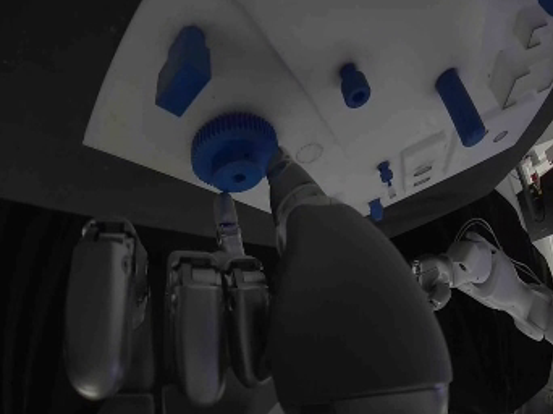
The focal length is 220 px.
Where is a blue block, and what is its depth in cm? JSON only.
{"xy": [183, 67], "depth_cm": 6.3}
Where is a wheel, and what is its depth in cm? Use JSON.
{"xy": [235, 149], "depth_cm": 12.7}
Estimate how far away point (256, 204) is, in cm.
23.8
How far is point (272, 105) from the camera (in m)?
0.121
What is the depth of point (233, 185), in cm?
14.7
